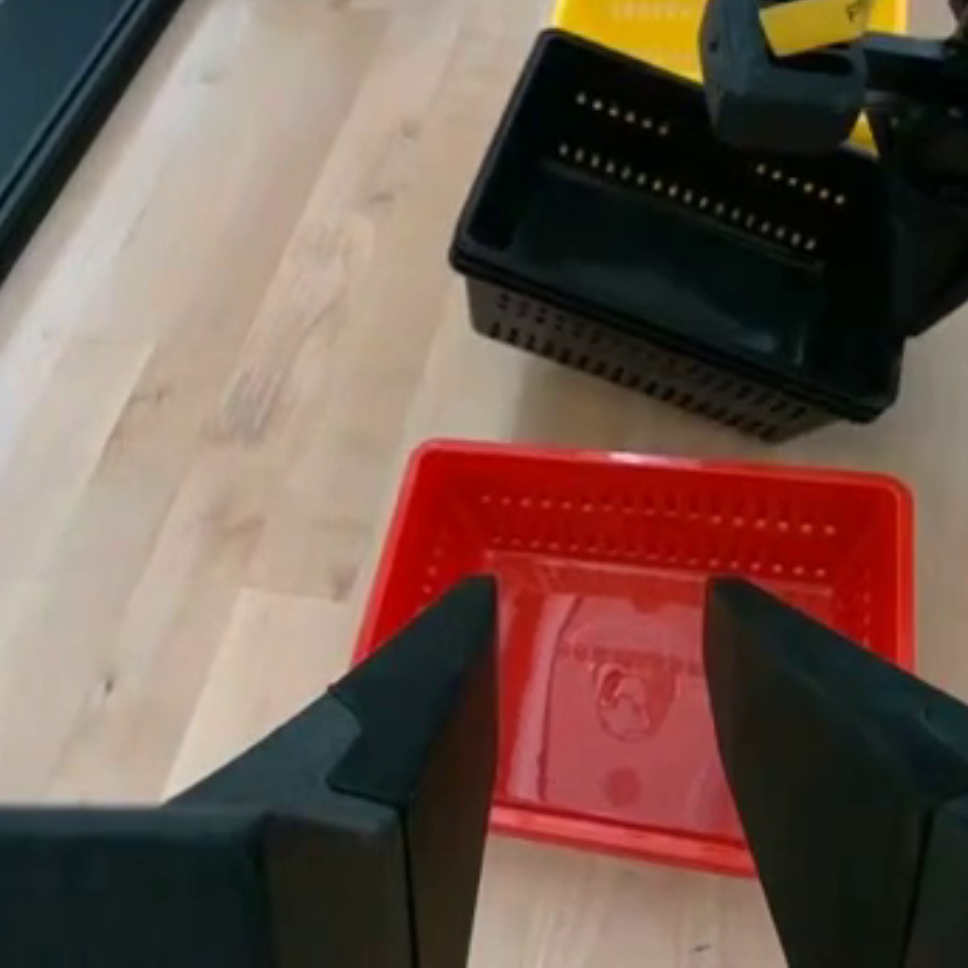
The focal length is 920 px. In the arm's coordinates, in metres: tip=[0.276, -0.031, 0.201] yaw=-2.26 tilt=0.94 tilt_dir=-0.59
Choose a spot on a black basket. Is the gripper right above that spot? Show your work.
Black basket: pixel (670, 258)
Where the gripper would land: (641, 870)
Offset right in the image ≈ 0.029 m
Offset up in the image ≈ 0.230 m
Image right, in the arm's axes = (cos(yaw), sin(yaw)) = (cos(-2.26), sin(-2.26)) = (-0.636, -0.772)
Image up, in the arm's axes = (-sin(yaw), cos(yaw)) = (0.772, -0.636)
Move = offset right × image right + offset up × image up = 0.029 × (-0.636, -0.772) + 0.230 × (0.772, -0.636) = (0.159, -0.169) m
Target = tip + move = (0.276, -0.031) + (0.159, -0.169) = (0.435, -0.200) m
Distance to move = √(0.159² + (-0.169)²) = 0.232 m
Lined up (within 0.02 m)? 0.232 ≥ 0.02, so no
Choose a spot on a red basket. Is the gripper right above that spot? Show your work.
Red basket: pixel (602, 531)
Where the gripper would land: (641, 870)
Offset right in the image ≈ -0.006 m
Offset up in the image ≈ 0.109 m
Image right, in the arm's axes = (cos(yaw), sin(yaw)) = (cos(-2.26), sin(-2.26)) = (-0.636, -0.772)
Image up, in the arm's axes = (-sin(yaw), cos(yaw)) = (0.772, -0.636)
Move = offset right × image right + offset up × image up = -0.006 × (-0.636, -0.772) + 0.109 × (0.772, -0.636) = (0.088, -0.065) m
Target = tip + move = (0.276, -0.031) + (0.088, -0.065) = (0.364, -0.096) m
Distance to move = √(0.088² + (-0.065)²) = 0.109 m
Lined up (within 0.02 m)? 0.109 ≥ 0.02, so no
